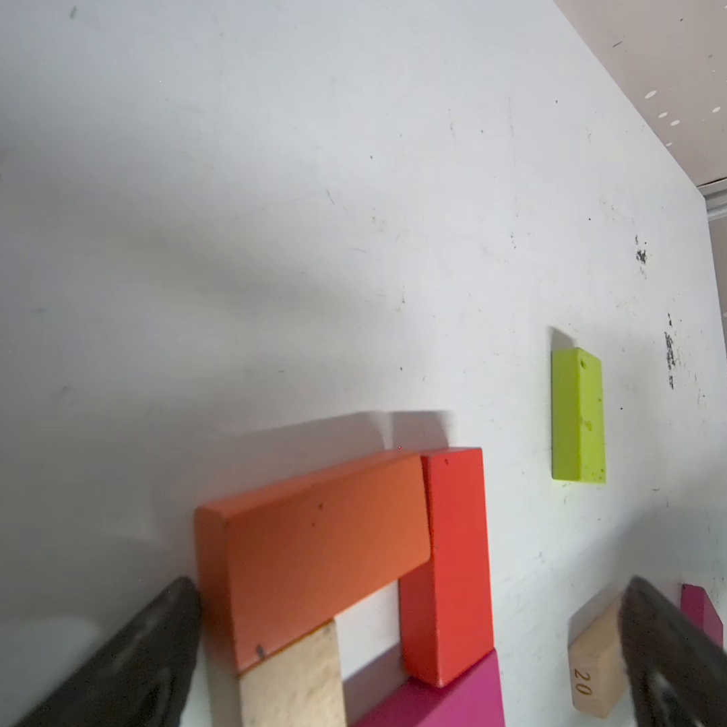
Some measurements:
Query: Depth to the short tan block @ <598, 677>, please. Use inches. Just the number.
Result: 7.9
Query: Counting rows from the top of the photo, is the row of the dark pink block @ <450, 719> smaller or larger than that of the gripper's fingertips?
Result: larger
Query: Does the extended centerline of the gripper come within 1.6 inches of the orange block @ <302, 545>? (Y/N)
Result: Y
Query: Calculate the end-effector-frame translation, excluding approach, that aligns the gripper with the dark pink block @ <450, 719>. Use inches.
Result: right 0.5 / down 2.4
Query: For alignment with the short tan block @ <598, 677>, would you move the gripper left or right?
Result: right
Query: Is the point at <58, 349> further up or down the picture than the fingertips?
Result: up
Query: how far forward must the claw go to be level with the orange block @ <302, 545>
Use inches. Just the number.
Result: 0.4
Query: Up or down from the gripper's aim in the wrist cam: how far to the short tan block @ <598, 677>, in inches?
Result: down 5.0
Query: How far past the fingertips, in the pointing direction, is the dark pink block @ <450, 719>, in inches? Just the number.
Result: 0.3
